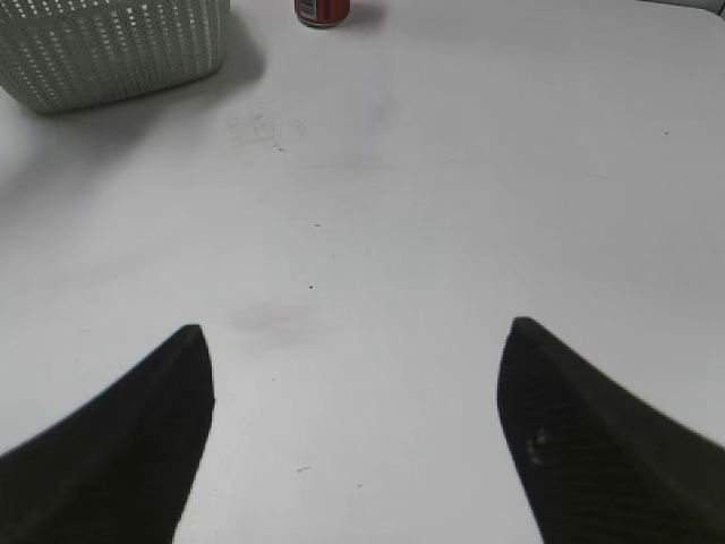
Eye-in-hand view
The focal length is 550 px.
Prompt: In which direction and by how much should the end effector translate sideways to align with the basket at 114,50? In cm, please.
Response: 17.5 left

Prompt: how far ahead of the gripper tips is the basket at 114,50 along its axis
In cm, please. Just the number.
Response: 34.7

